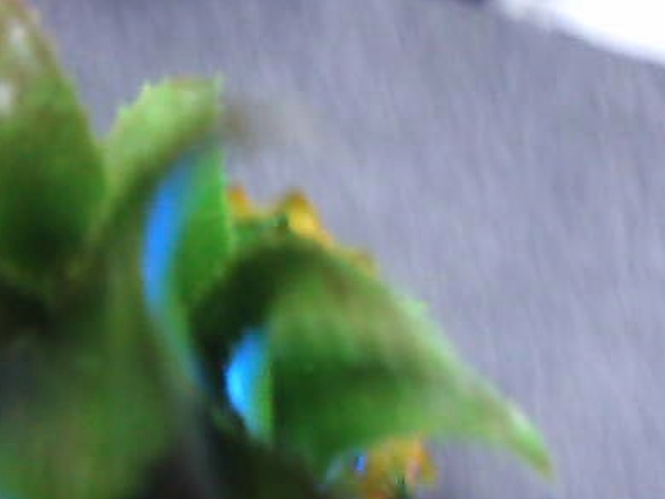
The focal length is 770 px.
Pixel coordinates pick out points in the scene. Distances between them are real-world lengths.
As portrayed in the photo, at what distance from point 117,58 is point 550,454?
20.1 cm

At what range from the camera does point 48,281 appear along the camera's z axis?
128mm

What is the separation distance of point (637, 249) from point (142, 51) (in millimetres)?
197

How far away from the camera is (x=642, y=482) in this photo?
249 millimetres

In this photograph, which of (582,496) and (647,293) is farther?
(647,293)

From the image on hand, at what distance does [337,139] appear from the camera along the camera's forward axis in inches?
11.10

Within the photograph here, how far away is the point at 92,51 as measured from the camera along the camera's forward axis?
0.276 m

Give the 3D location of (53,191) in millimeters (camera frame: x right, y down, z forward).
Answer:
(-44, -9, 125)

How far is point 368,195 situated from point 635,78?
0.428ft

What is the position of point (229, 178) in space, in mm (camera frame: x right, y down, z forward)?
(-36, -25, 272)

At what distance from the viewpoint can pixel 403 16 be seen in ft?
0.996

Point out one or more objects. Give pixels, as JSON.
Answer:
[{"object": "leaf crown", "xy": [164, 367]}]

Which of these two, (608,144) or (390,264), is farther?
(608,144)

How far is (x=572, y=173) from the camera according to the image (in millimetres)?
293

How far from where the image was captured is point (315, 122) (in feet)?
0.929

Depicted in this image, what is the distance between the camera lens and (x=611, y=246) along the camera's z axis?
0.930 feet

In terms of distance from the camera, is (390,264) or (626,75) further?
(626,75)

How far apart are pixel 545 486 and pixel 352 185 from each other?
12.0cm
